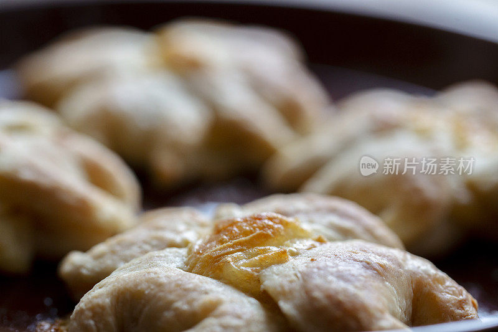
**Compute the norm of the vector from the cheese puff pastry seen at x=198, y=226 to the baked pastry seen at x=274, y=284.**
about 36 millimetres

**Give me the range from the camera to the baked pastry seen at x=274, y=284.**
about 192 millimetres

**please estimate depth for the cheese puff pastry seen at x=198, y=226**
about 221 millimetres

